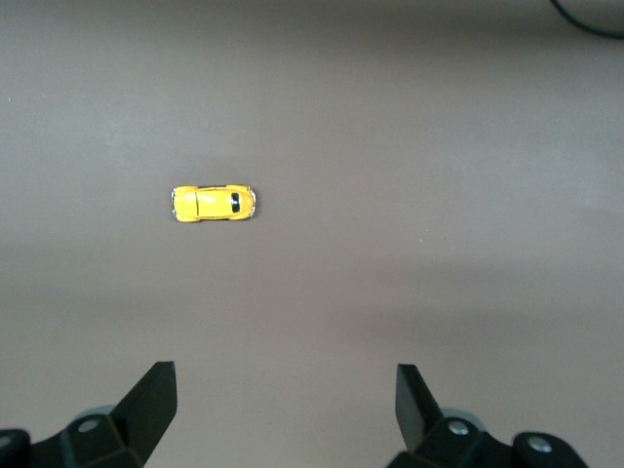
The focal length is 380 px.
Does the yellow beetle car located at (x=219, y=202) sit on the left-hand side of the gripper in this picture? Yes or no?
Yes

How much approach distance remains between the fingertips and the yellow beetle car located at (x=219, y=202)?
331 mm

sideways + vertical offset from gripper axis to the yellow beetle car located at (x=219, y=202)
Left by 107 mm, then up by 65 mm

